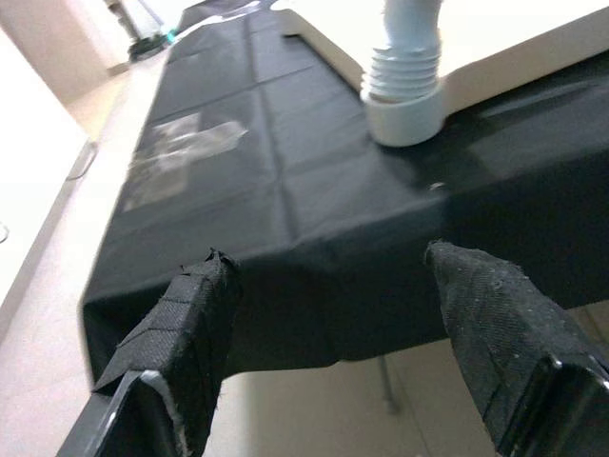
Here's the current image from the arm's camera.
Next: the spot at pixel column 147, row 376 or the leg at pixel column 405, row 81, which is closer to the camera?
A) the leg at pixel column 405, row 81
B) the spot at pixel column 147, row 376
B)
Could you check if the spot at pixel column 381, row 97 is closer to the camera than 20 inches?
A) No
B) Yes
B)
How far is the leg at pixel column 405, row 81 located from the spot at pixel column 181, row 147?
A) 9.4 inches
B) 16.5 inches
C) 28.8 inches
A)
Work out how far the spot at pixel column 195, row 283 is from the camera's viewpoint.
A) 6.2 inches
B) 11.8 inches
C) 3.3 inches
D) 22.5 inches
C)
